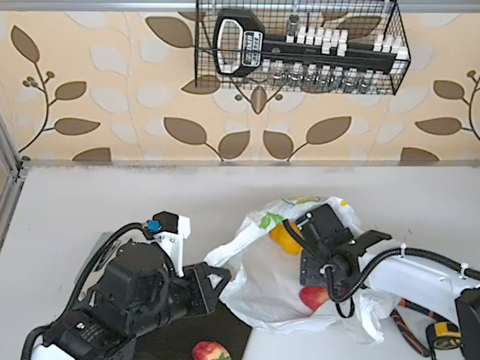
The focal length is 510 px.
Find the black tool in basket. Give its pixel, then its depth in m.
(240, 47), 0.862 m
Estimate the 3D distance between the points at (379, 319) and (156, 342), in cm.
40.4
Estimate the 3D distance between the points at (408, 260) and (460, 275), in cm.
8.2
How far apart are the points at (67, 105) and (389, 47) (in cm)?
69.6
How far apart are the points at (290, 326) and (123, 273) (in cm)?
39.6
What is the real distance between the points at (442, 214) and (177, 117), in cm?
63.2
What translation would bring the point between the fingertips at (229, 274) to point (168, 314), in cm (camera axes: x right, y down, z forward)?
-7.9, 3.7, -11.6
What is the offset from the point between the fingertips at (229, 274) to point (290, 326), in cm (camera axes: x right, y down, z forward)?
10.4, 10.0, 10.1
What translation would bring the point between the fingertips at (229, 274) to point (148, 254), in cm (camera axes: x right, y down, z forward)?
-9.6, -4.4, -17.1
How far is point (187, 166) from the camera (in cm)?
123.1
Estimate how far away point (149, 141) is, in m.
1.225
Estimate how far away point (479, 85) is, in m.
1.099
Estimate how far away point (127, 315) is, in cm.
57.9
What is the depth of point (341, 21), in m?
0.975
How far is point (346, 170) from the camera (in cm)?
121.9
